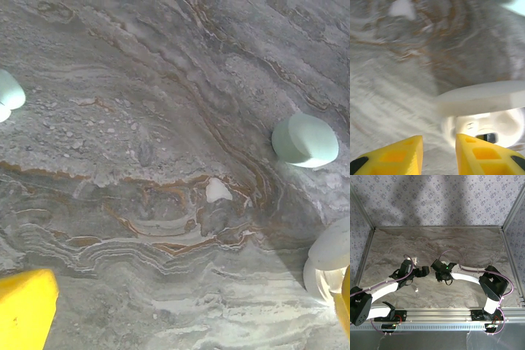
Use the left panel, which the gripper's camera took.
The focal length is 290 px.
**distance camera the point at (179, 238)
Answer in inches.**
7.1

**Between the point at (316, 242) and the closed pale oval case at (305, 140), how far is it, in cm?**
8.0

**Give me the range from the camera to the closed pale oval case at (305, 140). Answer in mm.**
219

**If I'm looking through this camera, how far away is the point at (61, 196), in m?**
0.159

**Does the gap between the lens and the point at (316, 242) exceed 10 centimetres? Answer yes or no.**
Yes.

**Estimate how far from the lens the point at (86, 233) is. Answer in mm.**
158

